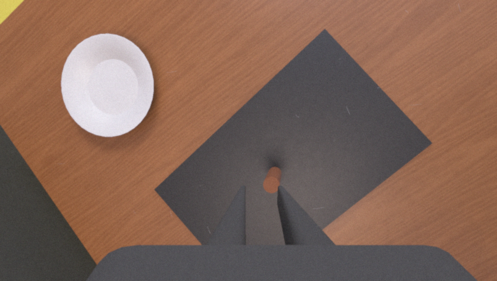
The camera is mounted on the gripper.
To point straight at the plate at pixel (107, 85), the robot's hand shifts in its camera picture up.
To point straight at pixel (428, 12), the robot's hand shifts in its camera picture up.
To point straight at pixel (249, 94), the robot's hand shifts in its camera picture up.
